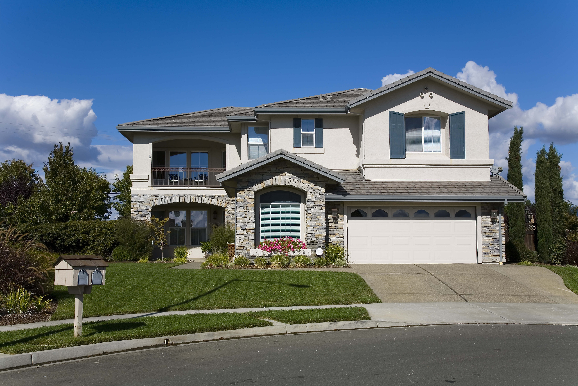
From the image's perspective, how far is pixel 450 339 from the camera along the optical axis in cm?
908

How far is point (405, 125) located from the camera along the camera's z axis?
21.1 m

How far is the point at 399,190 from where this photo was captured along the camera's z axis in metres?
19.3

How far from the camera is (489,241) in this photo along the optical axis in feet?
63.4

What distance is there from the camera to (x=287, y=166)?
1878cm

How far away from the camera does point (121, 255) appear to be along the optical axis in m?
21.9

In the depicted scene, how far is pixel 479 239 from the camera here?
63.6 feet

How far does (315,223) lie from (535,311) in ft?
27.3

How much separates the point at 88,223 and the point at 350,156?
40.3ft

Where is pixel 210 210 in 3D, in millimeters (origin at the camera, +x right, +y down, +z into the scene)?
(-4170, 907, 26234)

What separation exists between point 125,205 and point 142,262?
83.6 ft

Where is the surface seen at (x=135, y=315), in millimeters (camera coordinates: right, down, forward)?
(-3367, 2674, 10859)

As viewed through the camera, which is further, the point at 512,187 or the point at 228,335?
the point at 512,187

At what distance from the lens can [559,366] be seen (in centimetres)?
721

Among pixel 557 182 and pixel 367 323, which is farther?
pixel 557 182

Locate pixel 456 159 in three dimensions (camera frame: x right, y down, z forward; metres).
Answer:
(6.97, -1.37, 20.58)

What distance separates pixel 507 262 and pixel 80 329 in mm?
17990

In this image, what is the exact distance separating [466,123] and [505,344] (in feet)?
45.4

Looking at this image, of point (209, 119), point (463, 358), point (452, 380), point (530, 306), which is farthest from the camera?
point (209, 119)

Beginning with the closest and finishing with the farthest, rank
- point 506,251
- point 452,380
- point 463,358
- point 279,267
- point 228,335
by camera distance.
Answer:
point 452,380 → point 463,358 → point 228,335 → point 279,267 → point 506,251

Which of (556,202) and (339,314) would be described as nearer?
(339,314)

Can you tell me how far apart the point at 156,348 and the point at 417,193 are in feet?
42.6

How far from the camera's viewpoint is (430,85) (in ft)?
68.7
